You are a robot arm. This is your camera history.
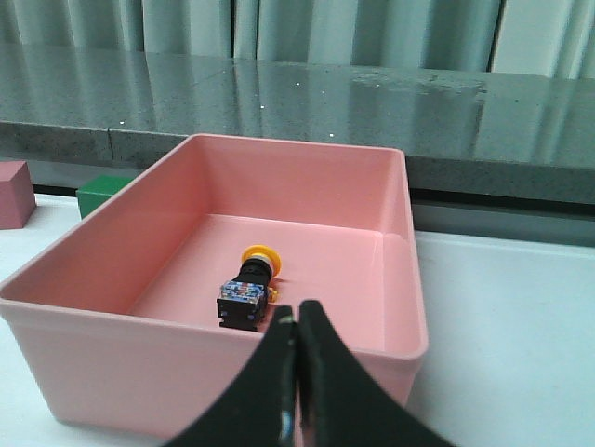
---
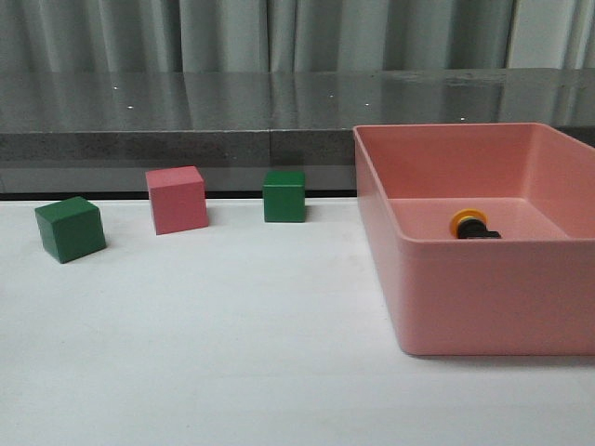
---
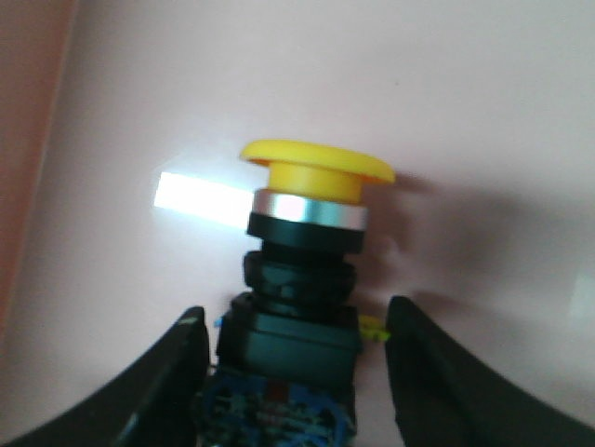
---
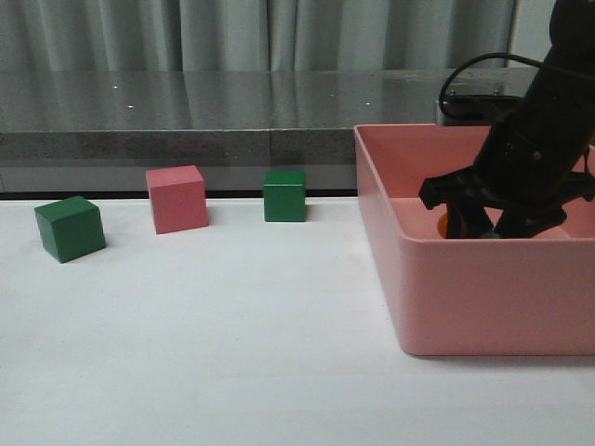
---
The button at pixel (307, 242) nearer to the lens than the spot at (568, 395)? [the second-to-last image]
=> yes
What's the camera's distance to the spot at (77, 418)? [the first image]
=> 0.293 meters
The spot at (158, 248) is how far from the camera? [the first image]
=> 0.442 meters
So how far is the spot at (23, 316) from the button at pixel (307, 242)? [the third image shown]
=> 0.103 meters
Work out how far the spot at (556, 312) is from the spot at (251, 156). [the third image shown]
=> 0.103 meters
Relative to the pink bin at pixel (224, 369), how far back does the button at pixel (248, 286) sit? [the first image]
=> 0.135 meters
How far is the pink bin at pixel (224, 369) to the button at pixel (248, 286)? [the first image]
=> 0.137 meters
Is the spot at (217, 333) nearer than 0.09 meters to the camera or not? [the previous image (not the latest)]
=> no
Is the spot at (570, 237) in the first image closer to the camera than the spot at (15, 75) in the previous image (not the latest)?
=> no
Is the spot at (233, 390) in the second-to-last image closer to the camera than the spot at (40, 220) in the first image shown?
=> yes
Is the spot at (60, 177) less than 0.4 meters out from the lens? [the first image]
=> no
